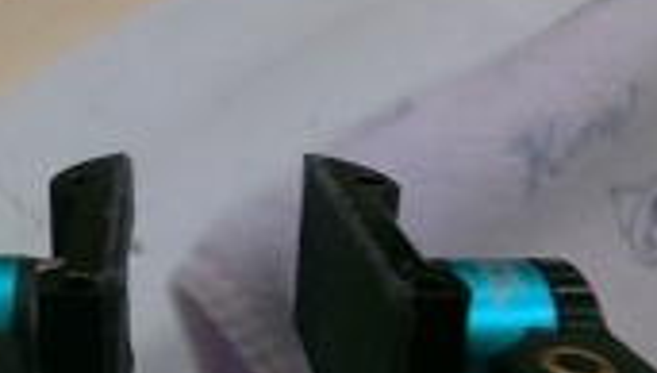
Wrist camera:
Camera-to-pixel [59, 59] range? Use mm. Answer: 322
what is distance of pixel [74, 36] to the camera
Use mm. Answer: 337
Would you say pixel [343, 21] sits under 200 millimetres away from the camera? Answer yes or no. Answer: no
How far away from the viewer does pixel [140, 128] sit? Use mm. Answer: 306
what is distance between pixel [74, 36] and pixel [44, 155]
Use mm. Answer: 68
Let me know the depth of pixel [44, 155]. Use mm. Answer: 294
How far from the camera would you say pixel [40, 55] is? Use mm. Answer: 328
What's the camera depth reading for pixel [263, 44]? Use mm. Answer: 337
